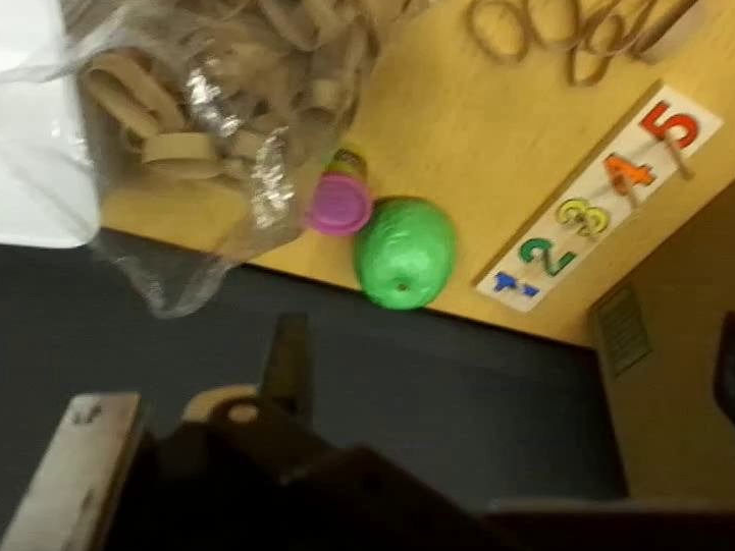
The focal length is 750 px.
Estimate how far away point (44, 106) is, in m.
0.33
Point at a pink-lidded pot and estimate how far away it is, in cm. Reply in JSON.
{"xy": [338, 204], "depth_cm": 51.1}
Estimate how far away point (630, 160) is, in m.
0.52
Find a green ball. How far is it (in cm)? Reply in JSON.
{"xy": [404, 254], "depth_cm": 52.1}
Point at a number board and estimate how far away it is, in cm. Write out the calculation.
Position in the image: (601, 200)
Opposite edges: (508, 307), (697, 103)
Apparent size = sqrt((697 - 508)^2 + (307 - 103)^2) = 278 px
Actual size ≈ 21.4 cm
Distance = focal length * actual size / apparent size = 750 * 21.4 / 278 = 57.7 cm
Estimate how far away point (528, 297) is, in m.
0.61
